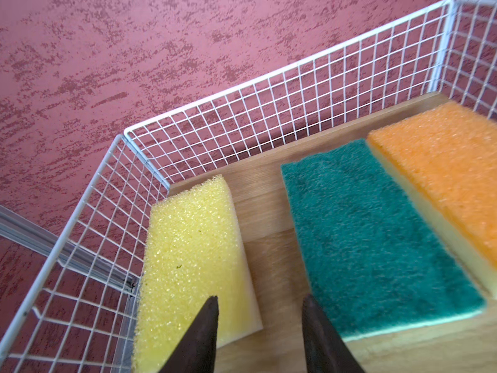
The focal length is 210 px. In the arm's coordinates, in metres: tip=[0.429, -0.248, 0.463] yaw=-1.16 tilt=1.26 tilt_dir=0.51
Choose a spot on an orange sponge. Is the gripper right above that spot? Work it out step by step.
Orange sponge: pixel (482, 201)
Going straight down, the gripper lands at: (275, 330)
Error right in the picture ≈ 0.119 m
Error up in the picture ≈ 0.042 m
Picture right, in the arm's axes = (cos(yaw), sin(yaw)) = (cos(-1.16), sin(-1.16)) = (0.399, -0.917)
Picture up, in the arm's axes = (-sin(yaw), cos(yaw)) = (0.917, 0.399)
Move = error right * picture right + error up * picture up = 0.119 * (0.399, -0.917) + 0.042 * (0.917, 0.399) = (0.086, -0.092) m
Goal = tip + move = (0.429, -0.248) + (0.086, -0.092) = (0.515, -0.340) m
Distance to move = sqrt(0.086^2 + (-0.092)^2) = 0.126 m
Lined up (within 0.02 m)? 0.126 >= 0.02, so no
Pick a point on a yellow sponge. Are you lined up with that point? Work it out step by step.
Yellow sponge: pixel (189, 247)
Going straight down, the gripper lands at: (275, 330)
Error right in the picture ≈ -0.053 m
Error up in the picture ≈ 0.045 m
Picture right, in the arm's axes = (cos(yaw), sin(yaw)) = (cos(-1.16), sin(-1.16)) = (0.399, -0.917)
Picture up, in the arm's axes = (-sin(yaw), cos(yaw)) = (0.917, 0.399)
Move = error right * picture right + error up * picture up = -0.053 * (0.399, -0.917) + 0.045 * (0.917, 0.399) = (0.020, 0.067) m
Goal = tip + move = (0.429, -0.248) + (0.020, 0.067) = (0.449, -0.181) m
Distance to move = sqrt(0.020^2 + 0.067^2) = 0.070 m
Lined up (within 0.02 m)? 0.070 >= 0.02, so no
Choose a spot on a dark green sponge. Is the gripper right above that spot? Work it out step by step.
Dark green sponge: pixel (371, 234)
Going straight down, the gripper lands at: (275, 330)
Error right in the picture ≈ 0.061 m
Error up in the picture ≈ 0.035 m
Picture right, in the arm's axes = (cos(yaw), sin(yaw)) = (cos(-1.16), sin(-1.16)) = (0.399, -0.917)
Picture up, in the arm's axes = (-sin(yaw), cos(yaw)) = (0.917, 0.399)
Move = error right * picture right + error up * picture up = 0.061 * (0.399, -0.917) + 0.035 * (0.917, 0.399) = (0.056, -0.042) m
Goal = tip + move = (0.429, -0.248) + (0.056, -0.042) = (0.485, -0.290) m
Distance to move = sqrt(0.056^2 + (-0.042)^2) = 0.070 m
Lined up (within 0.02 m)? 0.070 >= 0.02, so no
